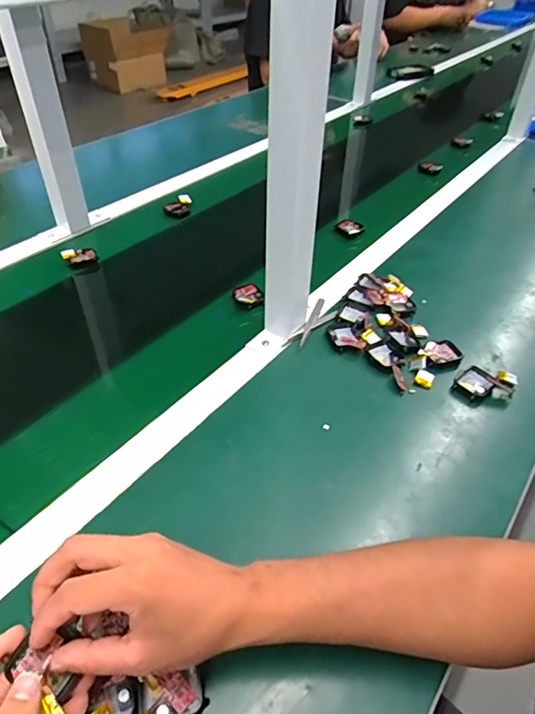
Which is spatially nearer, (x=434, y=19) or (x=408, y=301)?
(x=408, y=301)

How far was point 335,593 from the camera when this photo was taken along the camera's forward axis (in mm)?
324

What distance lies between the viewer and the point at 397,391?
54.7 centimetres

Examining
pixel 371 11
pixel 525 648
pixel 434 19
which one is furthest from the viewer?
pixel 434 19

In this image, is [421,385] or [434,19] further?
[434,19]

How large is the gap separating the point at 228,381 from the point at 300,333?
0.389 feet

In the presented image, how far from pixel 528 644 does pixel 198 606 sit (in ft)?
0.726

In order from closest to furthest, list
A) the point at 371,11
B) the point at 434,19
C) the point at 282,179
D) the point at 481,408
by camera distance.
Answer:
the point at 282,179 → the point at 481,408 → the point at 371,11 → the point at 434,19

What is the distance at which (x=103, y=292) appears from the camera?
0.880m

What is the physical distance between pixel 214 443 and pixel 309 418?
105 mm

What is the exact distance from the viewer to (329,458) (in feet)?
1.590

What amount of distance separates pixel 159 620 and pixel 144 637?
16mm

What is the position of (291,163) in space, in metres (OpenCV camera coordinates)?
(0.023, -0.185, 0.466)

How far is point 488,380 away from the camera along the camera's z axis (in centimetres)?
55.0

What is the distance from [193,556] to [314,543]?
5.89 inches

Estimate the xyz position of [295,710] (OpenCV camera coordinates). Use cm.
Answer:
(1.9, 24.2, 33.3)

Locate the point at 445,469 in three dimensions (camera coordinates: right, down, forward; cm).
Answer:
(17.6, 11.1, 47.9)

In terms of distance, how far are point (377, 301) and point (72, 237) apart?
490mm

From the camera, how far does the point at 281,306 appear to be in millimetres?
580

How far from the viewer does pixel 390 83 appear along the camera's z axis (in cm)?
140.2

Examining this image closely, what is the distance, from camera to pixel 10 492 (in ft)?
1.477

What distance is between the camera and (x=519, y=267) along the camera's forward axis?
0.726 m

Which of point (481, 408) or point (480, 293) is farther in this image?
point (480, 293)
